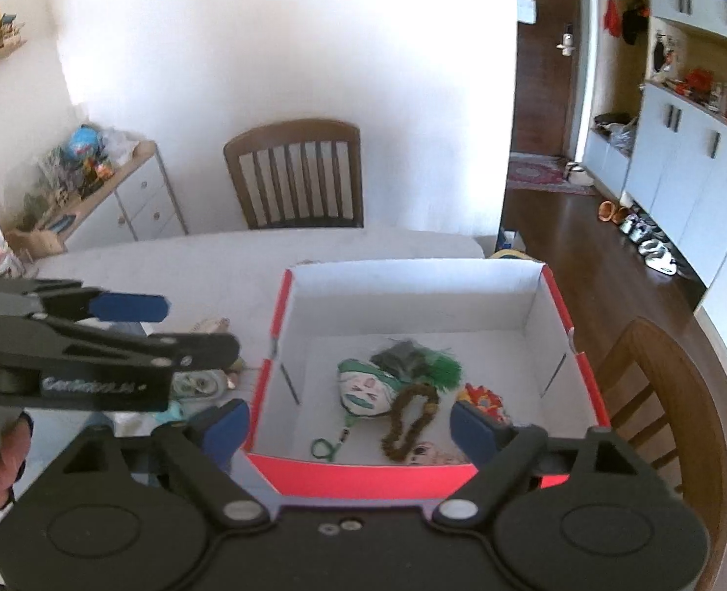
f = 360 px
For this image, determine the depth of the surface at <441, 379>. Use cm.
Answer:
Roughly 38.3 centimeters
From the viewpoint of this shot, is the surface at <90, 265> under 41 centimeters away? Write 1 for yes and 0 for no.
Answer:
0
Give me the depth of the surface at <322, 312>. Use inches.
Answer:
Roughly 16.4 inches
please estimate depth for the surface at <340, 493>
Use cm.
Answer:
Roughly 27.2 centimeters
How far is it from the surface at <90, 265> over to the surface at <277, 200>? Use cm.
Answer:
Roughly 72.4 centimeters
